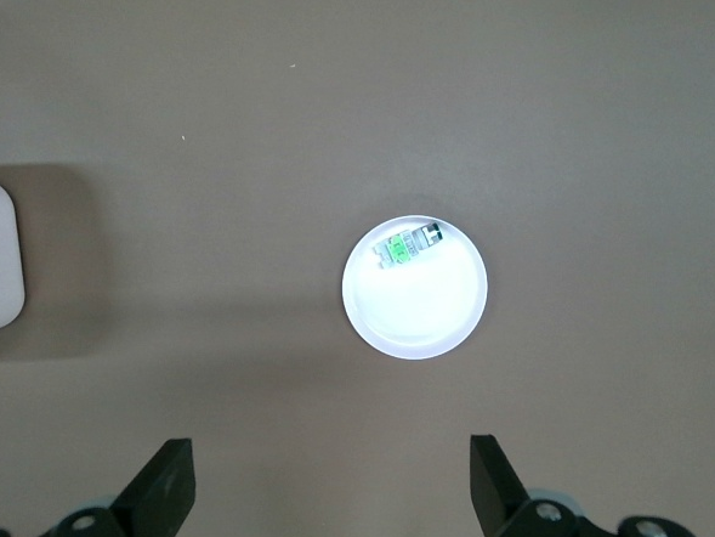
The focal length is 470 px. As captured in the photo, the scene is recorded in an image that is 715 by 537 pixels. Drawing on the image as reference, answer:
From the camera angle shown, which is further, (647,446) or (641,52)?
(647,446)

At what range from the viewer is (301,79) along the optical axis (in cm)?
59.5

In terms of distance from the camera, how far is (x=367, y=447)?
2.079ft

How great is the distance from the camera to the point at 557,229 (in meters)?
0.602

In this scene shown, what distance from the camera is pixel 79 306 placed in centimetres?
62.8

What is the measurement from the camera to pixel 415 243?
58.0 centimetres

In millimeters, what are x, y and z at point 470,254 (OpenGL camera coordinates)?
(144, 18, -600)

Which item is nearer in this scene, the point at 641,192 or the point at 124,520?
the point at 124,520

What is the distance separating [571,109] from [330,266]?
0.364 metres

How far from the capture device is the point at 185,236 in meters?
0.616

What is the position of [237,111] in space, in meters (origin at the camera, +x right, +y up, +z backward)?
(-0.153, 0.200, -0.600)

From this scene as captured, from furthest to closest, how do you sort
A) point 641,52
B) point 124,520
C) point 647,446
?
point 647,446 > point 641,52 > point 124,520

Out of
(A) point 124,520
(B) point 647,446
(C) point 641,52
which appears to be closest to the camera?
(A) point 124,520

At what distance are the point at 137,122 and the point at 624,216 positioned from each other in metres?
0.638

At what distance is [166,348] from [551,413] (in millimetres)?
524

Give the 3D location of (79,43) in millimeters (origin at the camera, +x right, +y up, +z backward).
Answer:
(-353, 286, -598)

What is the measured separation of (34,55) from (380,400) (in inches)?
24.80

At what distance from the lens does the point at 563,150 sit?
593mm

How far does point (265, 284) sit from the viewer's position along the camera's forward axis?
0.618 m

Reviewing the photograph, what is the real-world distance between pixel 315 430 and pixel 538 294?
0.348 m

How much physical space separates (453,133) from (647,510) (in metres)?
0.577

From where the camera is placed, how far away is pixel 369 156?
60.1 centimetres
